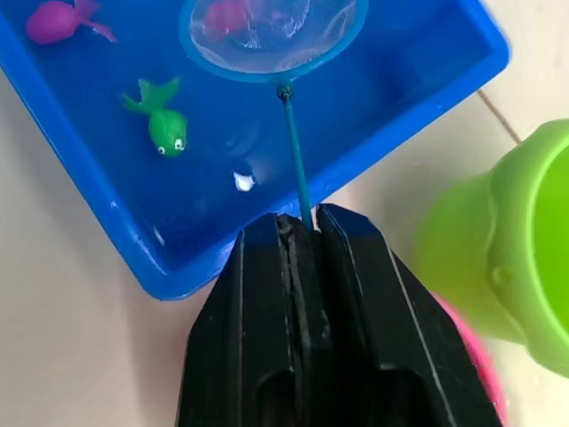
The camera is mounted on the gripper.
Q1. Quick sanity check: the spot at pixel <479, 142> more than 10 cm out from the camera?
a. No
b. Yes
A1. b

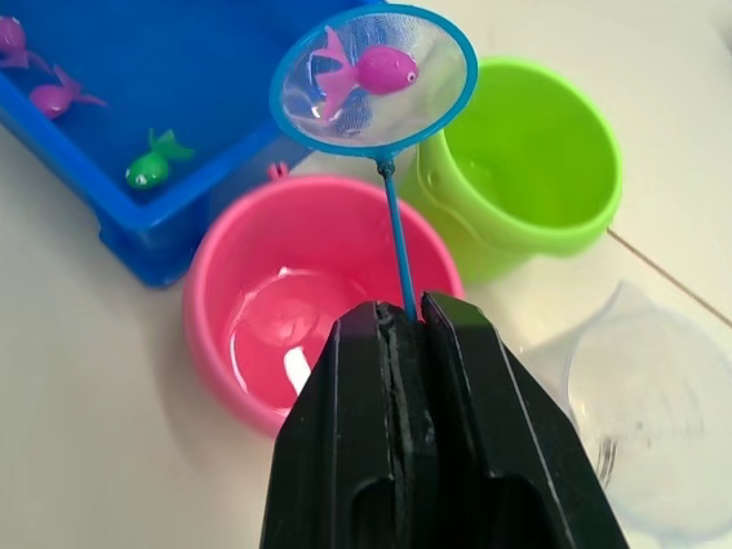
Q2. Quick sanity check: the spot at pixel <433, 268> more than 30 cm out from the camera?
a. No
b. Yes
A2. a

